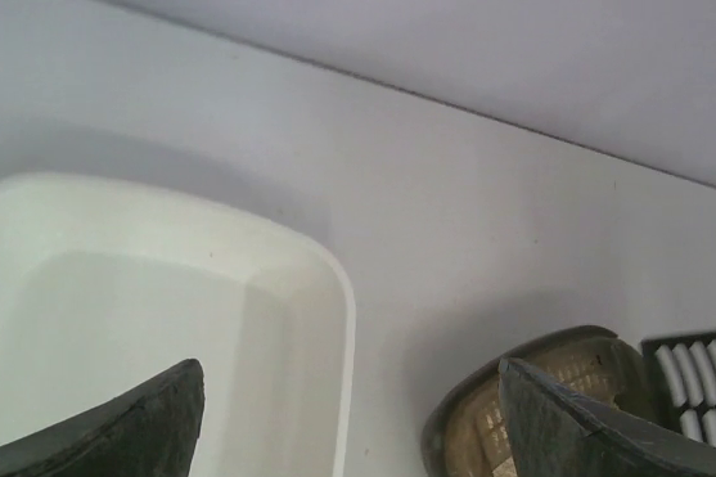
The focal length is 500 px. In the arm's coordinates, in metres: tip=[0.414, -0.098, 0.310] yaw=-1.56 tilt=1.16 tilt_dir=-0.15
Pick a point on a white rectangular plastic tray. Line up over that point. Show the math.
White rectangular plastic tray: at (84, 283)
Where the gripper would land: (229, 416)
Offset right in the picture ≈ -0.121 m
Offset up in the picture ≈ 0.102 m
Picture right, in the arm's axes = (cos(yaw), sin(yaw)) = (cos(-1.56), sin(-1.56)) = (0.011, -1.000)
Picture up, in the arm's axes = (-sin(yaw), cos(yaw)) = (1.000, 0.011)
Move = offset right × picture right + offset up × picture up = -0.121 × (0.011, -1.000) + 0.102 × (1.000, 0.011) = (0.101, 0.122) m
New position = tip + move = (0.414, -0.098) + (0.101, 0.122) = (0.515, 0.024) m
Distance to move = √(0.101² + 0.122²) = 0.158 m
Lined up to begin with (within 0.02 m)? 0.158 ≥ 0.02, so no
